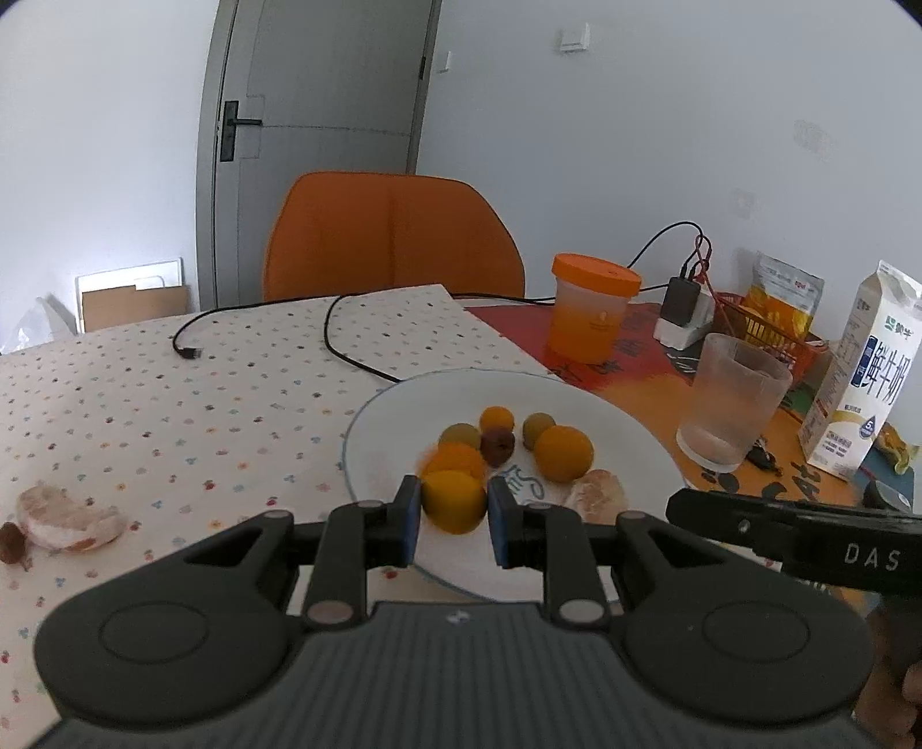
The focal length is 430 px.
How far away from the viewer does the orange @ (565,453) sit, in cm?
The depth is 26.2 centimeters.
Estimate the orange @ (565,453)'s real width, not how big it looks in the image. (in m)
Something like 0.039 meters.
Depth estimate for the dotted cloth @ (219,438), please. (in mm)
Depth: 265 millimeters.
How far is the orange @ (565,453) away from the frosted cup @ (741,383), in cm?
Estimated: 15.4 centimeters.
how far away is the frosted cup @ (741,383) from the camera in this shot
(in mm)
275 millimeters, roughly.
